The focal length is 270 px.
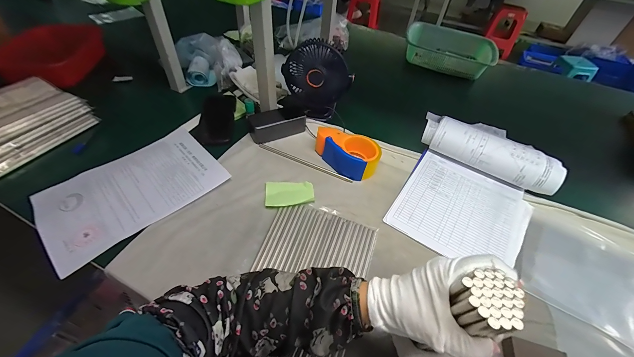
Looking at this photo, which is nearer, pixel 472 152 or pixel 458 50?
pixel 472 152

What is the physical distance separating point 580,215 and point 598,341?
26.1cm

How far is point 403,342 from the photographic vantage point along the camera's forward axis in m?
0.315

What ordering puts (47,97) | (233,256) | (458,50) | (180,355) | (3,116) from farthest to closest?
(458,50) > (47,97) > (3,116) > (233,256) > (180,355)

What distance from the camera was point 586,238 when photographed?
51.5 centimetres

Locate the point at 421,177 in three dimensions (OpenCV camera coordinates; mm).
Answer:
(226, -2, 583)

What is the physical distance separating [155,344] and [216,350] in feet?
0.185

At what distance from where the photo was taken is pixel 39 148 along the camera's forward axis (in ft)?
1.921

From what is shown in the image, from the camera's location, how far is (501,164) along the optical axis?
557 mm

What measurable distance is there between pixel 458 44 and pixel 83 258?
1.301m

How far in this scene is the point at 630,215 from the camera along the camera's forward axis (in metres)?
0.696

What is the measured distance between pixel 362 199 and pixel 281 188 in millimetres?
162

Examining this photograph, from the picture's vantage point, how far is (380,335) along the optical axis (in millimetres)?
378

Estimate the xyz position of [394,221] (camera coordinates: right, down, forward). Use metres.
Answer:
(0.145, 0.081, 0.505)

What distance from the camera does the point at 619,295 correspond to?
445 millimetres

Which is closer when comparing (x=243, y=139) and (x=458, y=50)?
(x=243, y=139)

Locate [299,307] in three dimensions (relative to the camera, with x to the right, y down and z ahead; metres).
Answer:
(-0.017, 0.126, 0.264)

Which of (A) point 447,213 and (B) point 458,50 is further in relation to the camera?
(B) point 458,50

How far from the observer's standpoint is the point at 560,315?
0.417 m

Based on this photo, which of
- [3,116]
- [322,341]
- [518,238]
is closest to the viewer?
[322,341]

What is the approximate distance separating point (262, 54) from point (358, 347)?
54.2 centimetres

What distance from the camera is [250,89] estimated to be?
0.750m

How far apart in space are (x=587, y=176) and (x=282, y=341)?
0.954 meters
